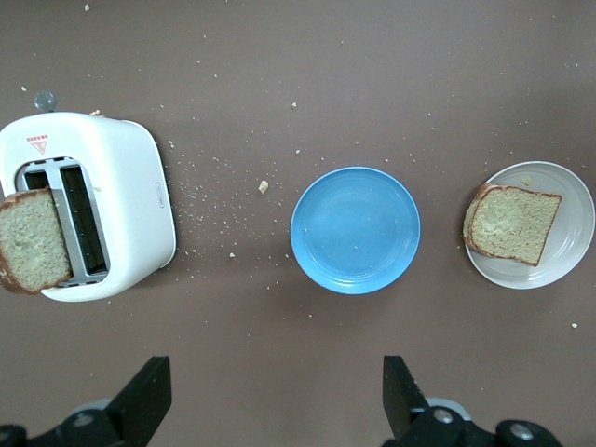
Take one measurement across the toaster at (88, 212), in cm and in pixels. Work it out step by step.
True size ≈ 21.4 cm
Edge pixels: (68, 112), (106, 296)
Size in pixels = √((106 - 68)² + (296 - 112)²) = 188 px
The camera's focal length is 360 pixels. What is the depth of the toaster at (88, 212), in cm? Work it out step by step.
Distance from the camera = focal length × true size / size in pixels = 360 × 21.4 / 188 = 41.0 cm
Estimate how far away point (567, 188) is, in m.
0.541
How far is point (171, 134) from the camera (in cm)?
55.0
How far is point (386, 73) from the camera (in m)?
0.529
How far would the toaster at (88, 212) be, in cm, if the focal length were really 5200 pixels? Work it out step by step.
Distance from the camera = focal length × true size / size in pixels = 5200 × 21.4 / 188 = 591.9 cm
